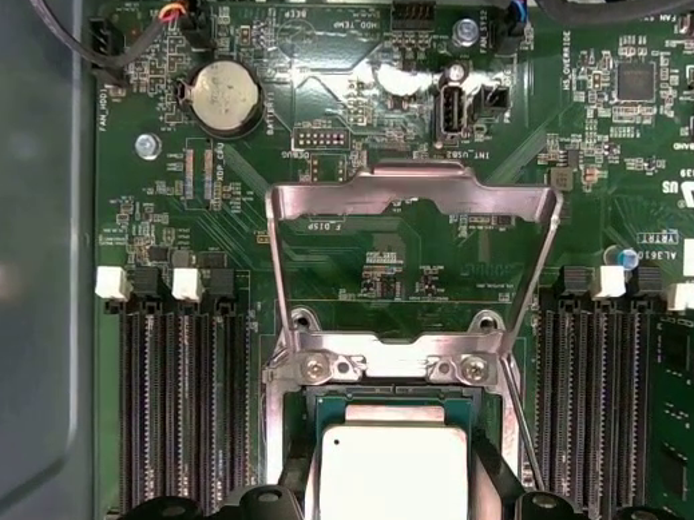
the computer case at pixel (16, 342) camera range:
0.129m
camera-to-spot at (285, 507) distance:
0.101m
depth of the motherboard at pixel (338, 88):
0.160m
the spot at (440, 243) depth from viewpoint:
0.159m
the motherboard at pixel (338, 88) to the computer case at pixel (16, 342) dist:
0.110m
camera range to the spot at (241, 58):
0.160m
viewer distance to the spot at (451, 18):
0.159m
